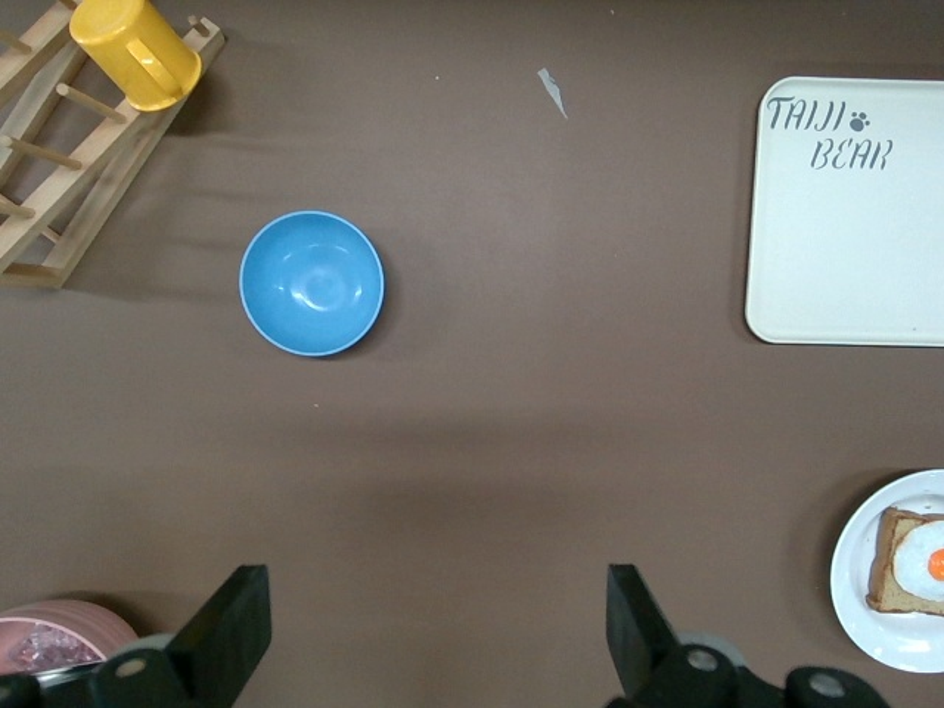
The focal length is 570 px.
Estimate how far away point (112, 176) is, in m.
0.546
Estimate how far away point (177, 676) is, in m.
0.103
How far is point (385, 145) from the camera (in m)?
0.567
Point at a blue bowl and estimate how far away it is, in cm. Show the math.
Location: (313, 283)
Edge pixels: (259, 231), (363, 335)
Span in the image = sqrt((363 - 259)^2 + (335 - 231)^2) = 147 px
Actual span ≈ 13.5 cm
Distance = focal length * actual span / span in the image = 570 * 13.5 / 147 = 52.3 cm
